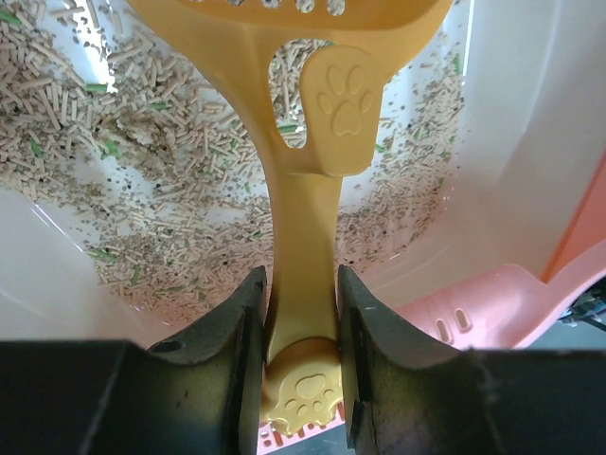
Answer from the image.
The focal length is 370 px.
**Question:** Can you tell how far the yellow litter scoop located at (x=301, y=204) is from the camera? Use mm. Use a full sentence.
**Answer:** From the viewpoint of this photo, the yellow litter scoop located at (x=301, y=204) is 106 millimetres away.

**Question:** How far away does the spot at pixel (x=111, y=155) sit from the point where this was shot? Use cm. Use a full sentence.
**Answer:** In camera coordinates, the spot at pixel (x=111, y=155) has a depth of 17.1 centimetres.

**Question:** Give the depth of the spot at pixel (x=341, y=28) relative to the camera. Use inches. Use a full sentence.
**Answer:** In camera coordinates, the spot at pixel (x=341, y=28) has a depth of 3.6 inches.

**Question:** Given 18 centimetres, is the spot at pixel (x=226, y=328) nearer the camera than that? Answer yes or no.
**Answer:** yes

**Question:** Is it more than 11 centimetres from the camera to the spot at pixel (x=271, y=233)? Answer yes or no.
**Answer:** yes

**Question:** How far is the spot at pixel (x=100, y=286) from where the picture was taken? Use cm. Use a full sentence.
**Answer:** The camera sees the spot at pixel (x=100, y=286) at a depth of 21.5 centimetres.

